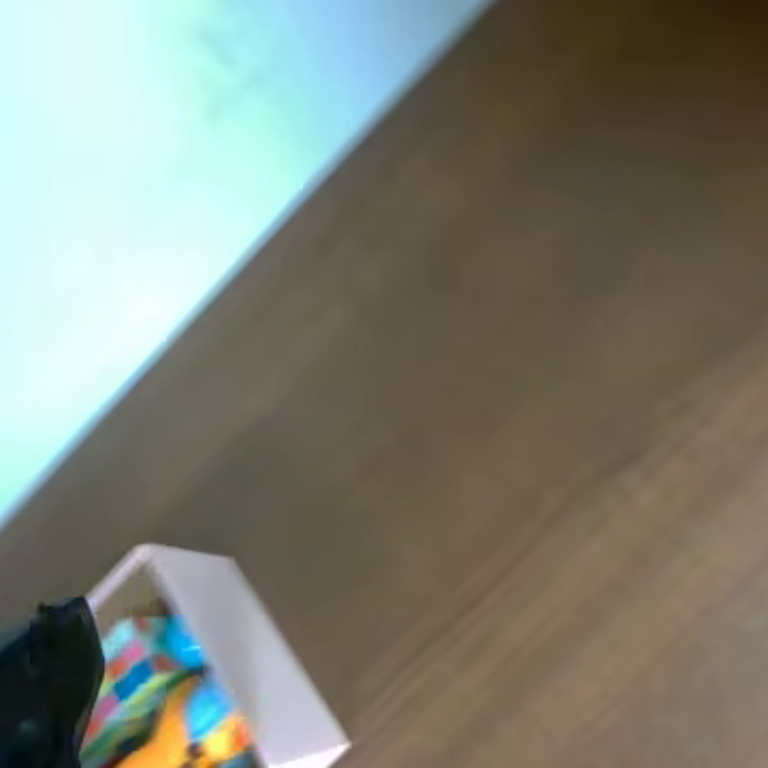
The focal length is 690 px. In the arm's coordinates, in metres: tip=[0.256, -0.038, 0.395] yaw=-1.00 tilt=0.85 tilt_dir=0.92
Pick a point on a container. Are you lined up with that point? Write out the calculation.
Container: at (259, 662)
Spot straight below the gripper: (661, 641)
Offset right in the image ≈ -0.274 m
Offset up in the image ≈ -0.016 m
Image right, in the arm's axes = (cos(yaw), sin(yaw)) = (cos(-1.00), sin(-1.00)) = (0.540, -0.841)
Image up, in the arm's axes = (-sin(yaw), cos(yaw)) = (0.841, 0.540)
Move = offset right · image right + offset up · image up = -0.274 · (0.540, -0.841) + (-0.016) · (0.841, 0.540) = (-0.161, 0.222) m
New position = tip + move = (0.256, -0.038) + (-0.161, 0.222) = (0.095, 0.184) m
Distance to move = √((-0.161)² + 0.222²) = 0.274 m
Lined up (within 0.02 m)? 0.274 ≥ 0.02, so no
